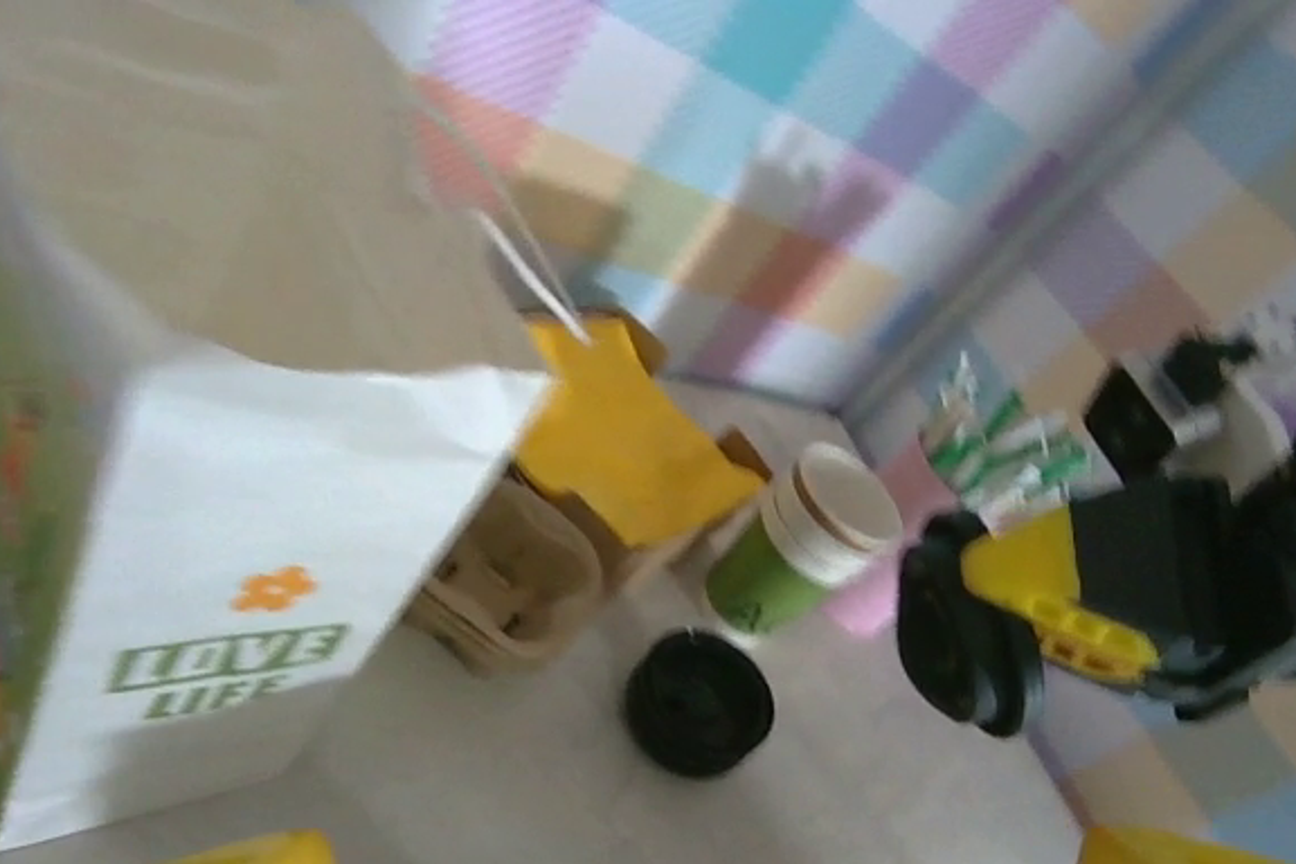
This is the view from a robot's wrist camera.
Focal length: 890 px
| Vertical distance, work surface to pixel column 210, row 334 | 26.4 centimeters |
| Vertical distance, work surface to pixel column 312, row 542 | 18.8 centimeters |
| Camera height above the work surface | 40.7 centimeters |
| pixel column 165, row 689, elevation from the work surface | 11.2 centimeters |
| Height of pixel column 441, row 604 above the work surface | 5.6 centimeters |
